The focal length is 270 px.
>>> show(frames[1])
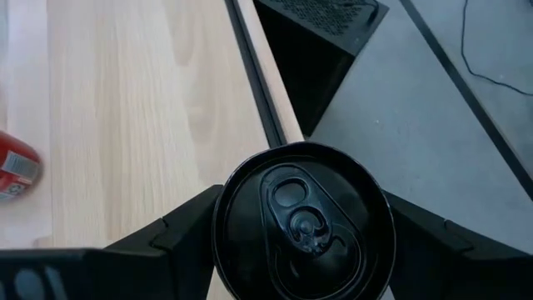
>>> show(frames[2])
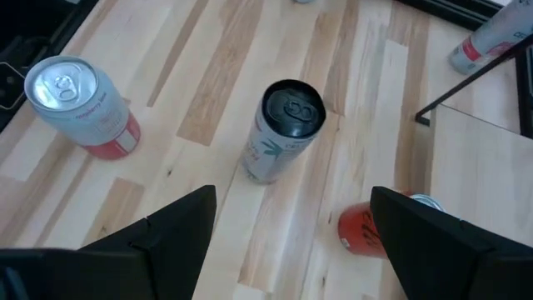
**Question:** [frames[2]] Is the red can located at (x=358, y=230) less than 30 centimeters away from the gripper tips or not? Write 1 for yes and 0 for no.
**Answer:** 1

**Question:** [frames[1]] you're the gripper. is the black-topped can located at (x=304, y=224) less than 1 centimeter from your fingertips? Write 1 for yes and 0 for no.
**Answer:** 0

